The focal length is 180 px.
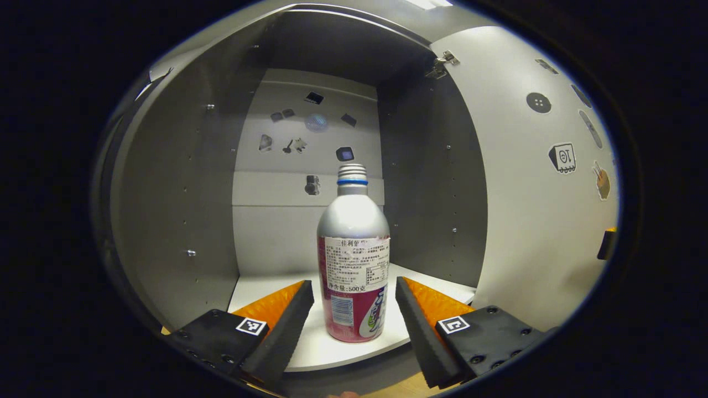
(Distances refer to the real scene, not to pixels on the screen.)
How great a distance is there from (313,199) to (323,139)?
0.546 feet

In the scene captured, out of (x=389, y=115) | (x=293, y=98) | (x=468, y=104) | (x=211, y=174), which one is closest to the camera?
(x=211, y=174)

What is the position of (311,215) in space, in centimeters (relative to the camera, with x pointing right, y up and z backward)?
(-8.7, -3.2, -36.0)

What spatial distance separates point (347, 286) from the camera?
12.6cm

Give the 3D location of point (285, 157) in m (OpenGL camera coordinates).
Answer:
(-0.144, 0.108, -0.351)

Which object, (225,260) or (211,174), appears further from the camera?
(225,260)

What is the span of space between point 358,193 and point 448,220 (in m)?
0.211

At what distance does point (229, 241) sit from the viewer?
0.824 ft

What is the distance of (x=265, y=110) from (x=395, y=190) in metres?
0.387

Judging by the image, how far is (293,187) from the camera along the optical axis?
0.347m

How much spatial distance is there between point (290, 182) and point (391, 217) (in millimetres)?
252

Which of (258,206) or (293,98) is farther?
(293,98)

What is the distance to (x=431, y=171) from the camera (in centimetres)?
31.1

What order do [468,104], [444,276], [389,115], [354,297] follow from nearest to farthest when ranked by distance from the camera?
1. [354,297]
2. [468,104]
3. [444,276]
4. [389,115]

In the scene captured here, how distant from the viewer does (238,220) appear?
29.5cm

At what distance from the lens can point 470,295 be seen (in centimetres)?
19.2

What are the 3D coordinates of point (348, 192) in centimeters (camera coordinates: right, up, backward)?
(-0.4, 0.9, -14.7)

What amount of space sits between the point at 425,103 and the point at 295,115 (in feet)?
0.994

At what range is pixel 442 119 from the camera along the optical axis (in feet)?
0.897

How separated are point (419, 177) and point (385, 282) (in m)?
0.267

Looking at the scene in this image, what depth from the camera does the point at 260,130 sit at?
0.329 meters

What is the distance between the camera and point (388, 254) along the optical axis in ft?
0.471

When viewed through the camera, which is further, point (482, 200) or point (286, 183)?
point (286, 183)
